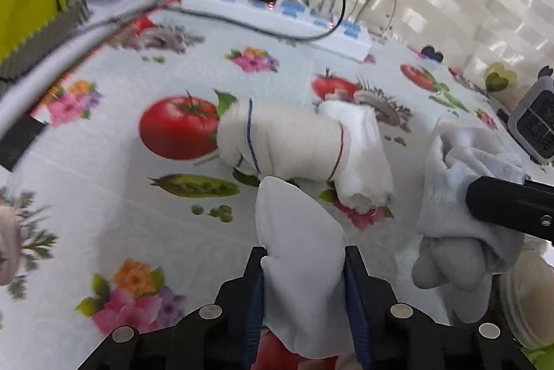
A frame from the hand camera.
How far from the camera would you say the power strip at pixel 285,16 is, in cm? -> The camera is 32.9 cm from the power strip at pixel 285,16.
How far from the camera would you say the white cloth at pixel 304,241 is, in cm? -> The camera is 10.7 cm from the white cloth at pixel 304,241.
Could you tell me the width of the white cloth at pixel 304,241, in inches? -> Close to 1.2 in.
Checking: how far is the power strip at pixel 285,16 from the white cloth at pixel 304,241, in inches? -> Just about 12.5 in.
